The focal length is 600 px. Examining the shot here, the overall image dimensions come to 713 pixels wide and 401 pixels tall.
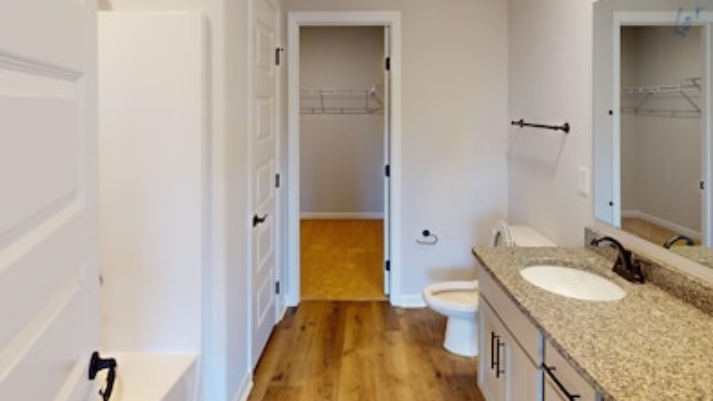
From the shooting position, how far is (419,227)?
444cm

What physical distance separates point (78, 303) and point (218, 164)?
5.23 feet

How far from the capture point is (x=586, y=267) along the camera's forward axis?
239 cm

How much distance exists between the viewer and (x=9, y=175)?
2.41ft

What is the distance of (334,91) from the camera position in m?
8.26

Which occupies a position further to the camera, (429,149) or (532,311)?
(429,149)

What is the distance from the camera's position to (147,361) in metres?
2.44

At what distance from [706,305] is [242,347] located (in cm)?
201

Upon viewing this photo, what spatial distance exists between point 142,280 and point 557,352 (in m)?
1.68

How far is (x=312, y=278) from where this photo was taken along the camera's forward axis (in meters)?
5.26

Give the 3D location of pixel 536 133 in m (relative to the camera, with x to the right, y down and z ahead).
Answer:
(1.09, -0.41, 3.66)

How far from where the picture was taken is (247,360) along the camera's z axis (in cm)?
302

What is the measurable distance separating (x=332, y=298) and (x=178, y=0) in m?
2.70

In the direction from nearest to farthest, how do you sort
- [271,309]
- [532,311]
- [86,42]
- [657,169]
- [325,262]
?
[86,42], [532,311], [657,169], [271,309], [325,262]

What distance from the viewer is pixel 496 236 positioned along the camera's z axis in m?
3.78

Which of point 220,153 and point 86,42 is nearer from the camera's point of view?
point 86,42

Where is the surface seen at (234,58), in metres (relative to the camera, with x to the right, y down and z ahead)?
(-0.54, -0.63, 2.71)

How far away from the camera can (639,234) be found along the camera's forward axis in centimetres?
233

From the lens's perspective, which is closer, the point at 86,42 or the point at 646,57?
the point at 86,42

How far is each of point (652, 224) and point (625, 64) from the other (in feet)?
2.22

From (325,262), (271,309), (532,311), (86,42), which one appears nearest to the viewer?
(86,42)

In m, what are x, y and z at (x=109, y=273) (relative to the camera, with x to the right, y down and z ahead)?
(-1.02, 0.30, 2.51)

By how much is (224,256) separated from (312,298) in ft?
6.94
